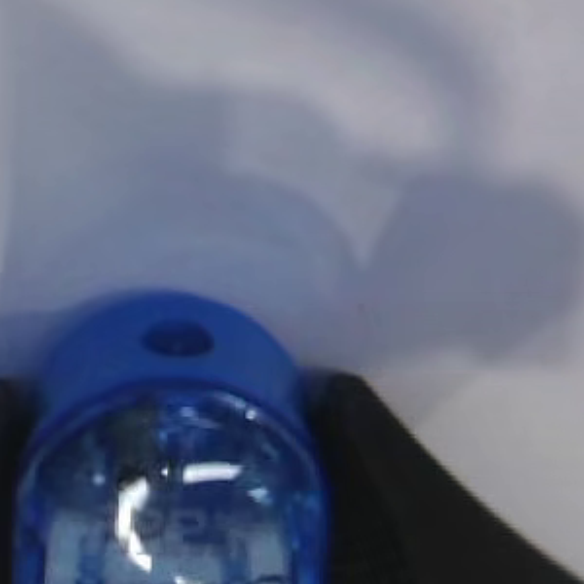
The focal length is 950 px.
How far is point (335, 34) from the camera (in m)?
0.101
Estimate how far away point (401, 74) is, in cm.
10.3
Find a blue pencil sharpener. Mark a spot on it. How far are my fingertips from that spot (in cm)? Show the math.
Where the fingertips would meet: at (162, 405), depth: about 12.1 cm
Blue pencil sharpener: at (170, 483), depth: about 10.0 cm
Forward = object depth - fingertip depth = 10.0 - 12.1 = -2.1 cm
Right of the fingertips: about 0.1 cm
Down from the fingertips: about 0.4 cm
Total distance = sqrt(forward^2 + right^2 + down^2) = sqrt((-2.1)^2 + 0.1^2 + 0.4^2) = 2.1 cm
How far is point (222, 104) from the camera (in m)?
0.104
